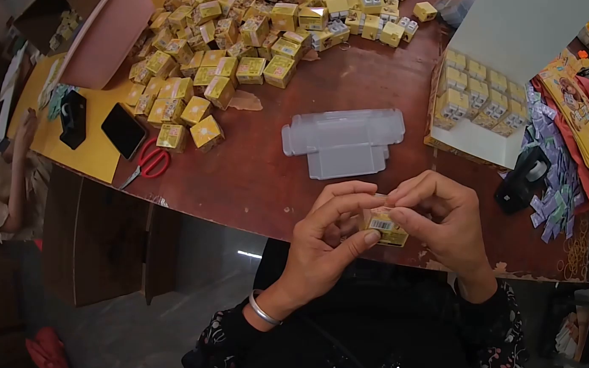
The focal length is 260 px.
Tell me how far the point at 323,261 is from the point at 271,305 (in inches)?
3.54

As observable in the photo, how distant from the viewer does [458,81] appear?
1.256 ft

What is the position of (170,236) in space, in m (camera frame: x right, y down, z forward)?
(-0.584, 0.234, 1.098)

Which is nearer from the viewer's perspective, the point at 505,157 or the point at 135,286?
the point at 505,157

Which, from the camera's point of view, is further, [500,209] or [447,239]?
[500,209]

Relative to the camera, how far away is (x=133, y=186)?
471 mm

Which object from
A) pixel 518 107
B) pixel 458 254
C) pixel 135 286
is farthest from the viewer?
pixel 135 286

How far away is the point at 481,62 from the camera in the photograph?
383 mm

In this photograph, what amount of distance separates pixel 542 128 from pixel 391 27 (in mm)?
422

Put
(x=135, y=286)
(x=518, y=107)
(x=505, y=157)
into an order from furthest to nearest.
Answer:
(x=135, y=286) → (x=505, y=157) → (x=518, y=107)

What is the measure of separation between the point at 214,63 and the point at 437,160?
19.02 inches

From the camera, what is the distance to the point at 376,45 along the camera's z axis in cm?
50.3

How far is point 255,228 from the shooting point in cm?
43.7

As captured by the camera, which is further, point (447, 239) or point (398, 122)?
point (398, 122)

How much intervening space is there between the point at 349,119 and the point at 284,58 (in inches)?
7.10

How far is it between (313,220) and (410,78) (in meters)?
0.41

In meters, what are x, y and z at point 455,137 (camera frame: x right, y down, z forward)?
(0.308, -0.094, 0.430)

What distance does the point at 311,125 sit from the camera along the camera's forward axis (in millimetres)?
431

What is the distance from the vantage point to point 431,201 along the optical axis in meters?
0.28

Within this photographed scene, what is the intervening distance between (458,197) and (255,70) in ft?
1.35

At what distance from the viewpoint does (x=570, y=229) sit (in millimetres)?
352

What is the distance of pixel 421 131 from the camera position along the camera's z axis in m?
0.45

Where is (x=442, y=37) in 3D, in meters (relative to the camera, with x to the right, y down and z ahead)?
(0.352, -0.374, 0.497)
